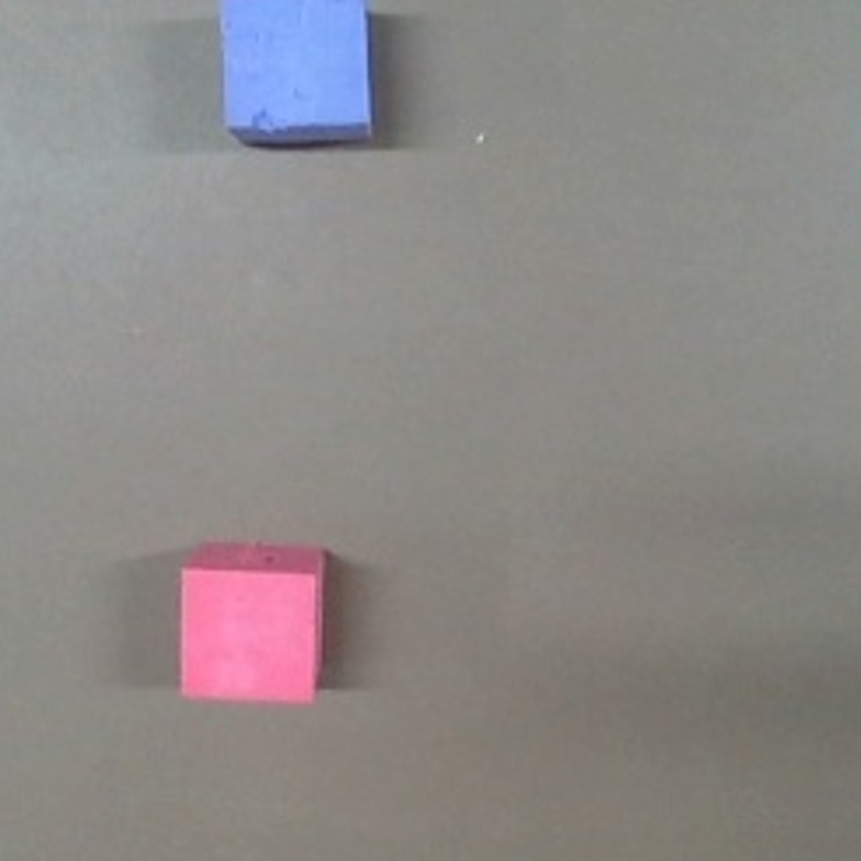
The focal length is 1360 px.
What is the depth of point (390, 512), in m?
0.65
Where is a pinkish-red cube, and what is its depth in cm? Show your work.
Position in the image: (246, 593)
Edge pixels: (247, 697), (255, 543)
Span in the image = √((255 − 247)² + (697 − 543)²) = 154 px
Physical span ≈ 7.1 cm
Distance from the camera = focal length × physical span / span in the image = 1360 × 7.1 / 154 = 62.7 cm
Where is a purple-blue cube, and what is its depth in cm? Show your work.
Position in the image: (292, 40)
Edge pixels: (226, 66), (370, 60)
Span in the image = √((370 − 226)² + (66 − 60)²) = 144 px
Physical span ≈ 6.0 cm
Distance from the camera = focal length × physical span / span in the image = 1360 × 6.0 / 144 = 56.7 cm
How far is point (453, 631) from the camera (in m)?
0.66
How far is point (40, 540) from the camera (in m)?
0.66
